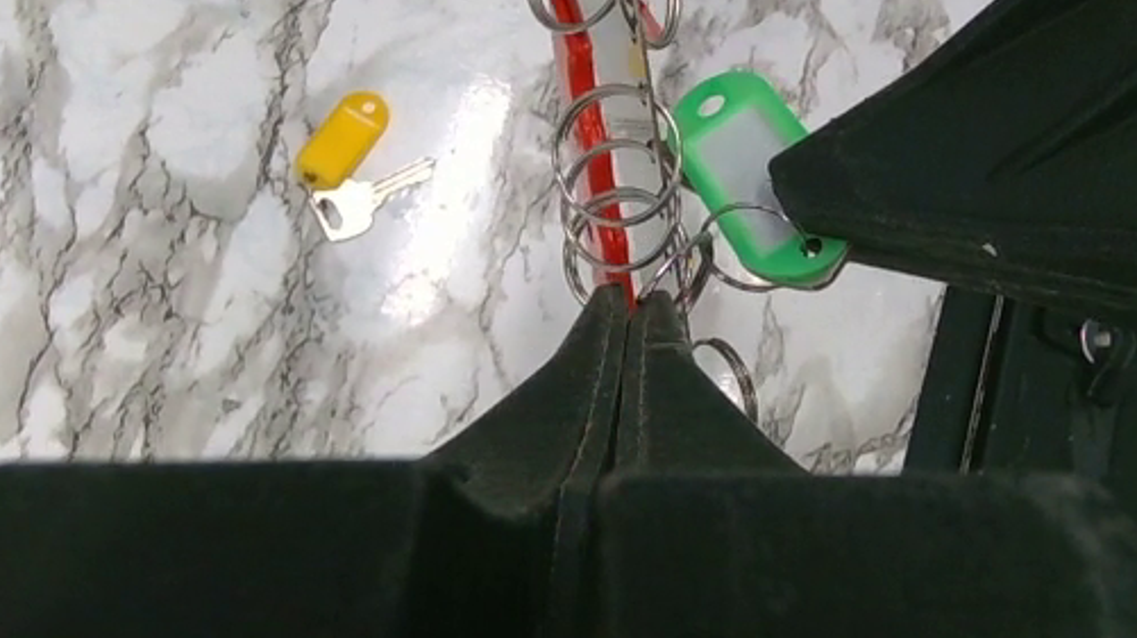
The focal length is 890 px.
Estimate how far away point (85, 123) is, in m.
0.35
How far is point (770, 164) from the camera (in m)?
0.15
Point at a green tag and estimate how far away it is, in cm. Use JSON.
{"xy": [734, 119], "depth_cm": 16.4}
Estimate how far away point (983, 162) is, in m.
0.13
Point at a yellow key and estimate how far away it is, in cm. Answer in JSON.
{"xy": [343, 139], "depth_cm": 37.2}
